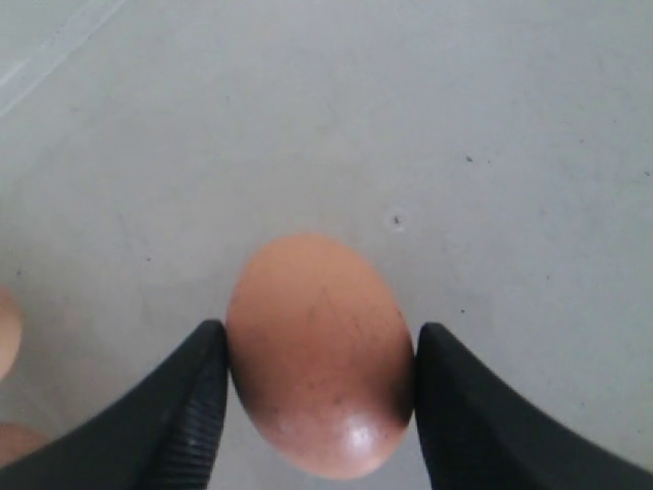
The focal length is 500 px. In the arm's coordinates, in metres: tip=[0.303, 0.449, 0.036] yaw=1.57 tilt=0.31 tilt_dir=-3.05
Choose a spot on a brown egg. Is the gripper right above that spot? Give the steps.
Brown egg: pixel (318, 357)
Spot straight below the gripper: (322, 357)
Offset right in the image ~ -0.001 m
Offset up in the image ~ 0.004 m
Image right, in the arm's axes = (cos(yaw), sin(yaw)) = (cos(1.57), sin(1.57)) = (0.001, 1.000)
Image up, in the arm's axes = (-sin(yaw), cos(yaw)) = (-1.000, 0.001)
Move = offset right * image right + offset up * image up = -0.001 * (0.001, 1.000) + 0.004 * (-1.000, 0.001) = (-0.004, -0.001) m
New position = tip + move = (0.303, 0.449) + (-0.004, -0.001) = (0.299, 0.448) m
Distance to move = sqrt((-0.004)**2 + (-0.001)**2) = 0.004 m
Lined up (within 0.02 m)? 0.004 < 0.02, so yes
